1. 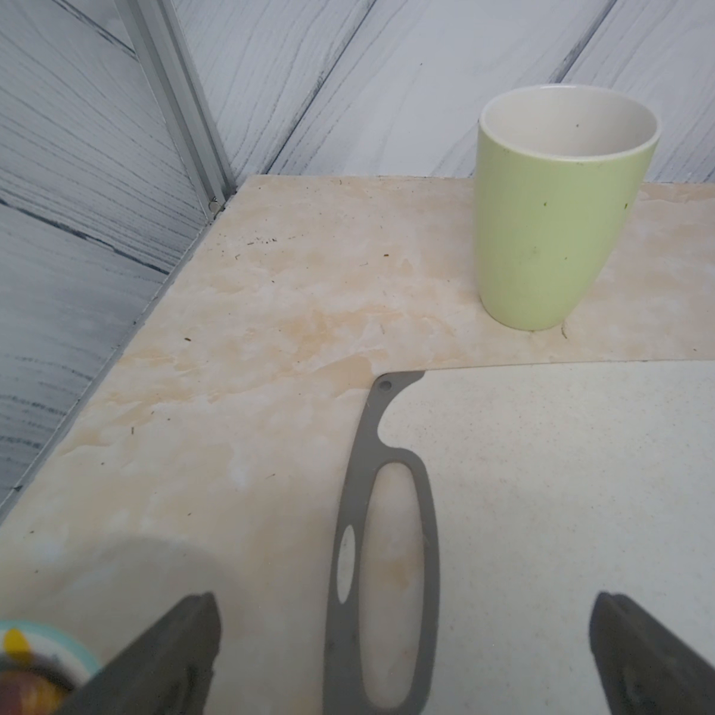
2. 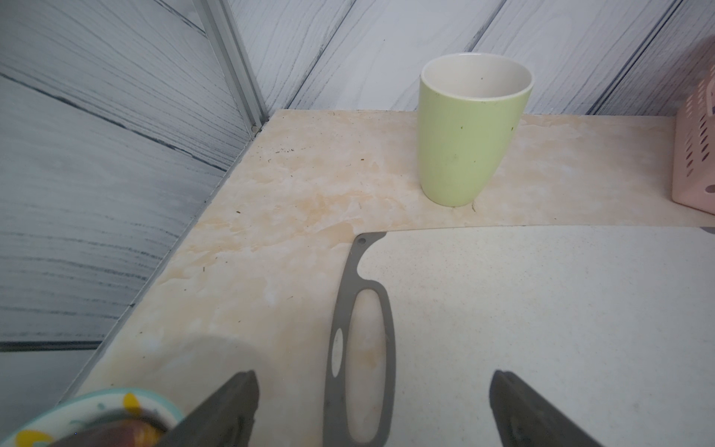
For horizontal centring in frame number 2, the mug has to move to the left.
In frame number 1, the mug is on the right.
